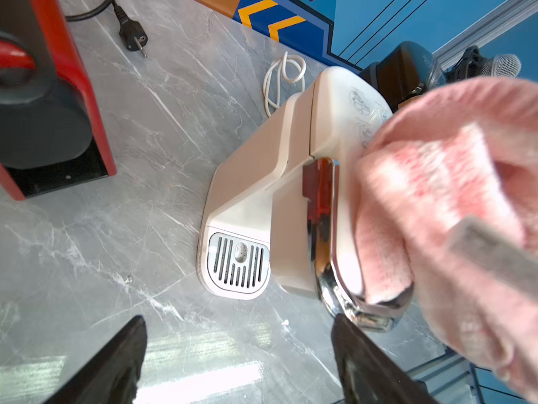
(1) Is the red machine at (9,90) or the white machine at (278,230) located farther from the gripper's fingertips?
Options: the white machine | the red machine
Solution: the red machine
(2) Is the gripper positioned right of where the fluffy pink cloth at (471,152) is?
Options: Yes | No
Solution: No
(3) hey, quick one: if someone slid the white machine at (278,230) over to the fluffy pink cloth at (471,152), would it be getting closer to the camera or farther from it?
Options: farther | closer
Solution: closer
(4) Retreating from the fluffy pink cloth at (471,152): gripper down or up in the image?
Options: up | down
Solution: down
